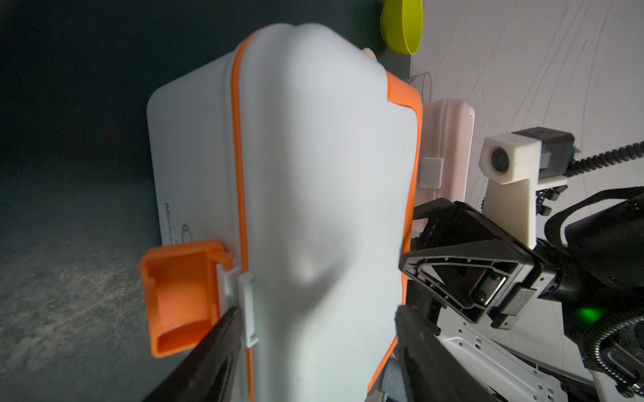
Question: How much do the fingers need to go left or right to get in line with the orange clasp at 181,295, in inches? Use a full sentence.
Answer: For the fingers to line up with the orange clasp at 181,295, the hand should shift 2.5 inches to the left.

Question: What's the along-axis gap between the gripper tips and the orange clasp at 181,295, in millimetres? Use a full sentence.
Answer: The along-axis distance from the fingertips to the orange clasp at 181,295 works out to 11 millimetres.

